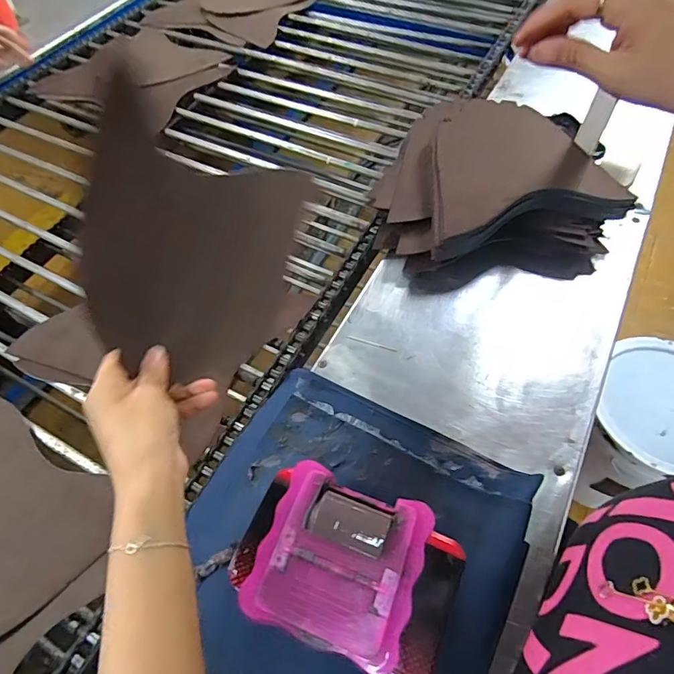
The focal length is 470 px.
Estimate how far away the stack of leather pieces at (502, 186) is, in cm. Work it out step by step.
Endpoints: (370, 196), (636, 198)
Physical size: about 37.1 cm
Size in the image = sqrt((636 - 370)^2 + (198 - 196)^2) = 266 px
Depth = focal length * physical size / size in the image = 470 * 37.1 / 266 = 65.6 cm
